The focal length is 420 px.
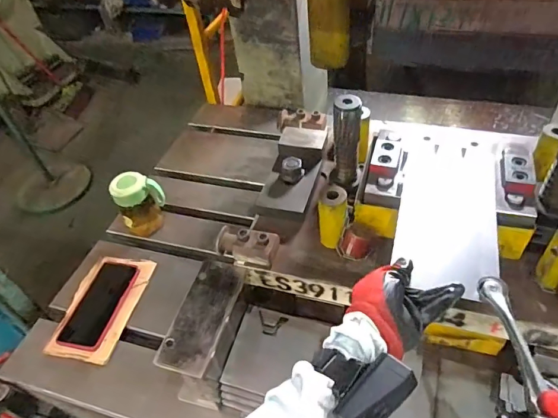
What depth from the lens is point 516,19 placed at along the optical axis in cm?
37.1

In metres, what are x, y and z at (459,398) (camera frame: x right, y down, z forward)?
(0.256, 0.268, 0.586)

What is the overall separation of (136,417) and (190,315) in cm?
20.2

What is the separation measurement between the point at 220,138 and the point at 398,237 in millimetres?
656

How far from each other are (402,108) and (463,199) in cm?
92.3

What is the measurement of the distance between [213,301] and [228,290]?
0.025 metres

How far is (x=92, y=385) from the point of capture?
0.669 meters

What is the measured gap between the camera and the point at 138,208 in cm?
82.2

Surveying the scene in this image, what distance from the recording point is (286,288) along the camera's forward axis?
63.2 centimetres

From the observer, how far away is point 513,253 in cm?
56.8

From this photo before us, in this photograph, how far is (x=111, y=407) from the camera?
0.650 m

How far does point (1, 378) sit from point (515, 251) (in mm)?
795

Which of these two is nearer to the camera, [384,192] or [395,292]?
[395,292]

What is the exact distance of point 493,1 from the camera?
0.366m

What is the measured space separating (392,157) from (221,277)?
1.020ft

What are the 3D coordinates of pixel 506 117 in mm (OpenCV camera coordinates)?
(733, -295, 1322)

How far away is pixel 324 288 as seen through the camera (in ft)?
1.971

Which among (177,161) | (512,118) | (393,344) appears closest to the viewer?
(393,344)

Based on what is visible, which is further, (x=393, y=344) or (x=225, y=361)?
(x=225, y=361)

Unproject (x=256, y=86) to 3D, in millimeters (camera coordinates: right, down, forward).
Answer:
(-60, -330, 1120)

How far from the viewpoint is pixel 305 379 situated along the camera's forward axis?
1.177 feet

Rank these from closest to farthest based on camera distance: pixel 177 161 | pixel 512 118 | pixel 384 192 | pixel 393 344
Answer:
1. pixel 393 344
2. pixel 384 192
3. pixel 177 161
4. pixel 512 118

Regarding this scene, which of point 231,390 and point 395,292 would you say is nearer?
point 395,292
